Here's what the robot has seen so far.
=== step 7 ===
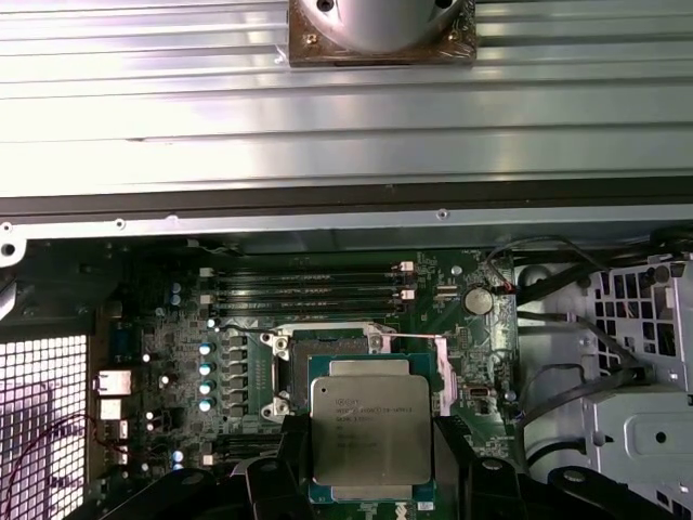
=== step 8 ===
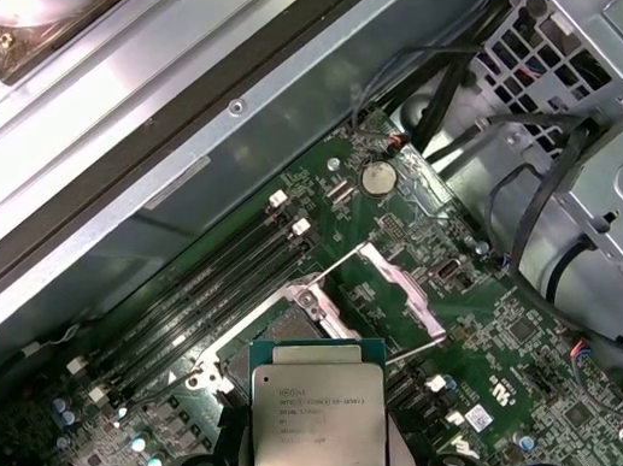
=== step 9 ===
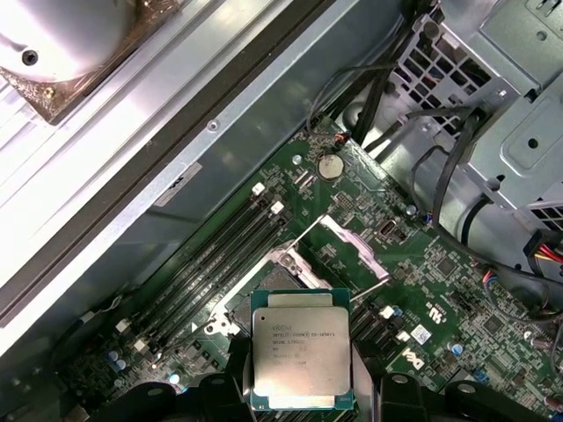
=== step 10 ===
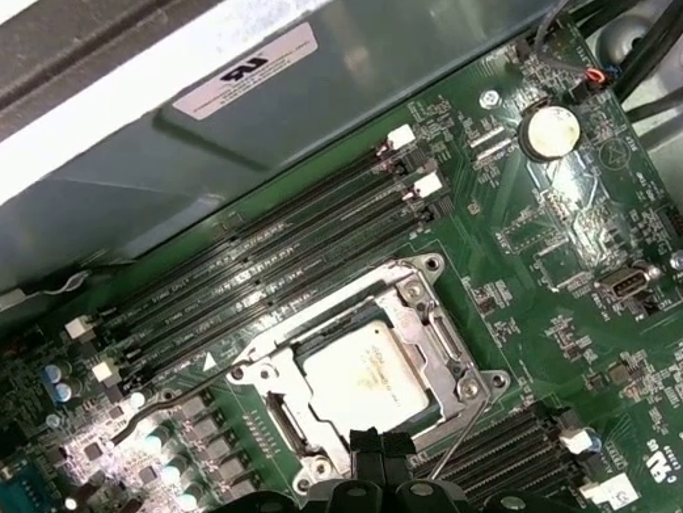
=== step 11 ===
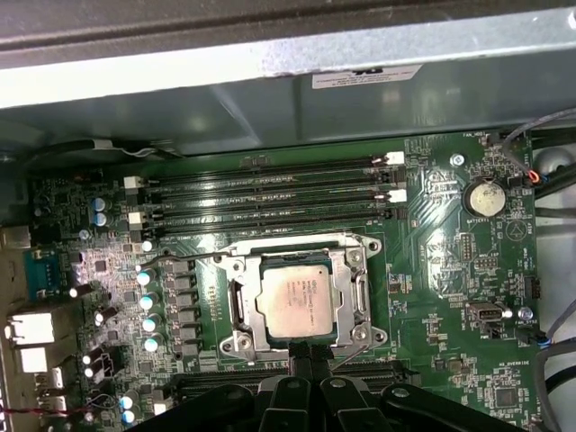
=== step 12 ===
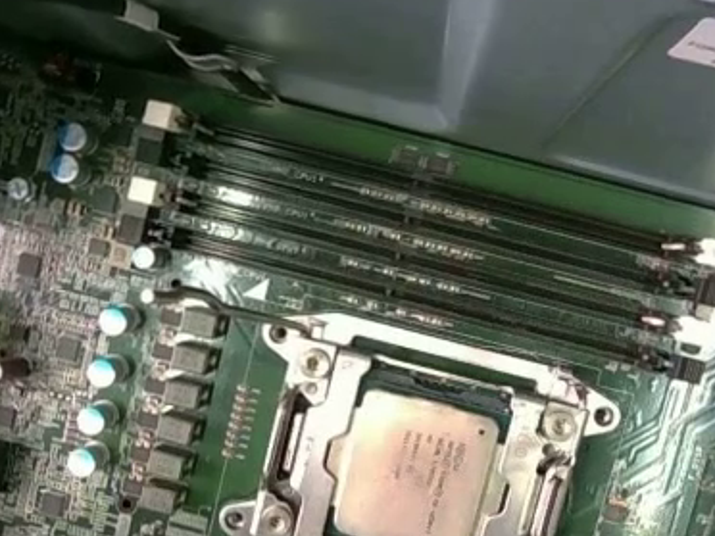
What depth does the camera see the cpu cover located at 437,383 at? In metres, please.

0.208 m

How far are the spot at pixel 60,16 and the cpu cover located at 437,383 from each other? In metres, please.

0.131 m

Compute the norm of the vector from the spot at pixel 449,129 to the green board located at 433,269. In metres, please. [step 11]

0.082 m

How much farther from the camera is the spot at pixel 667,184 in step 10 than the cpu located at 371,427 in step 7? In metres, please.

0.066 m

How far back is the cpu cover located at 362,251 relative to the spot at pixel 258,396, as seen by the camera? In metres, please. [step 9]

0.128 m

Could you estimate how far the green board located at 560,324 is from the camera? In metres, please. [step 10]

0.211 m

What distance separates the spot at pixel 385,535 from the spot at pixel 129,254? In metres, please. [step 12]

0.107 m

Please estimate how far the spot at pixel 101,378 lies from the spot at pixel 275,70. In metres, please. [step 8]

0.213 m

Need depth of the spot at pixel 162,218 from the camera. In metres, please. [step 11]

0.215 m

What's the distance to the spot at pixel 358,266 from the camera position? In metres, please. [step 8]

0.284 m

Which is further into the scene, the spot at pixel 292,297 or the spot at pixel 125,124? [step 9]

The spot at pixel 125,124

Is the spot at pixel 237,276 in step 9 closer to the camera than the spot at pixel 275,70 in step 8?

No

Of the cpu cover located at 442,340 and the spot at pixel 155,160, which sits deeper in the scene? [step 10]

The cpu cover located at 442,340

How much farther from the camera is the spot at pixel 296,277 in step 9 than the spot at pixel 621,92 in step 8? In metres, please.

0.056 m

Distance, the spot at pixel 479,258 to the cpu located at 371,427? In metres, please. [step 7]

0.209 m

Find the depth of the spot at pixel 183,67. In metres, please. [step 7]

0.366 m

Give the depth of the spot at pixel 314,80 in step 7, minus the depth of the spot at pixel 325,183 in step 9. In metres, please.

0.080 m

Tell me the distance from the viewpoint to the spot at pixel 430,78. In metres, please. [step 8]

0.308 m

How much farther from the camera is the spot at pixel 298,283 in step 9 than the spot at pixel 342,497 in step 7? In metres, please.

0.125 m

